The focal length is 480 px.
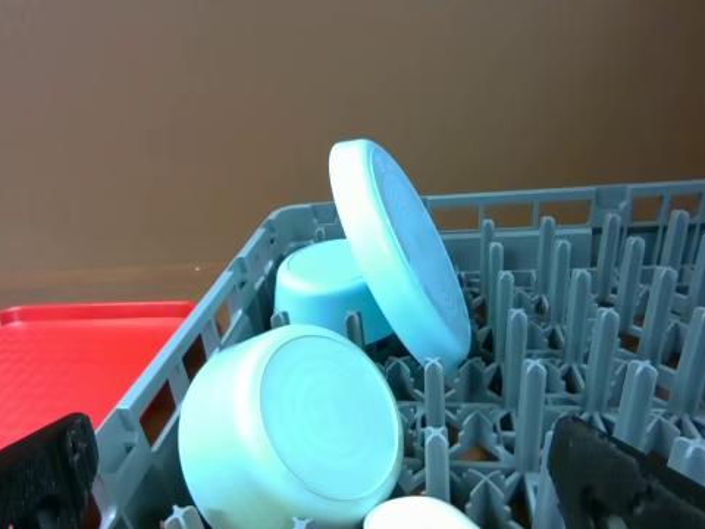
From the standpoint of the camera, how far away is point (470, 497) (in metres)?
0.26

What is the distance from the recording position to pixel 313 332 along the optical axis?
254 mm

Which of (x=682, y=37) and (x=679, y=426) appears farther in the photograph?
(x=682, y=37)

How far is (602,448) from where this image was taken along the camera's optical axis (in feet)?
0.27

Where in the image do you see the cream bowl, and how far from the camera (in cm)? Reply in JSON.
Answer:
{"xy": [291, 426], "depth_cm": 21.3}

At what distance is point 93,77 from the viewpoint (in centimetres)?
56.2

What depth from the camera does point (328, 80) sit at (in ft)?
1.80

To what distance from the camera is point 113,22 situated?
21.04 inches

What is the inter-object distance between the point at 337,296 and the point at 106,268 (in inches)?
18.64

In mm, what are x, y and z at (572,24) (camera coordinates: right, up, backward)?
(230, 253, -512)

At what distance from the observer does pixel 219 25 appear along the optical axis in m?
0.53

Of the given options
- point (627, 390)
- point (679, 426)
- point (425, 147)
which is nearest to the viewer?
point (627, 390)

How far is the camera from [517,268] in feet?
1.69

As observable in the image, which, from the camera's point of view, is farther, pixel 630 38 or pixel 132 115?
pixel 132 115

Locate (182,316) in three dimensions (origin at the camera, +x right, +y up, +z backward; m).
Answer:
(-0.188, -0.058, -0.516)

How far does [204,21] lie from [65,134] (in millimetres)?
241

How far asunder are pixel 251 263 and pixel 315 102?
23.7 centimetres

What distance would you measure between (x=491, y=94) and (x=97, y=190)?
0.52m
